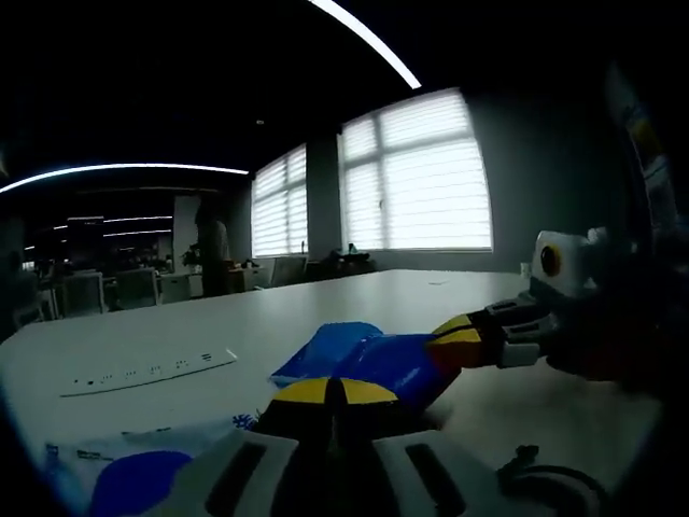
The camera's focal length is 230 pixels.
the surface at (280, 357) ↔ the surface at (239, 282) distance:
10.0 feet.
straight-line distance the surface at (349, 166) to the surface at (247, 281):
7.0 feet.
the surface at (239, 282) depth (from camera):
9.9 feet.
the surface at (247, 281) depth from viewpoint:
10.2 feet.
nearest to cam (the surface at (226, 400)|the surface at (280, 357)):
The surface at (226, 400).
Euclidean the surface at (510, 375)–the surface at (337, 193):
9.7 feet.
camera range to the surface at (349, 166):
9.1 feet.
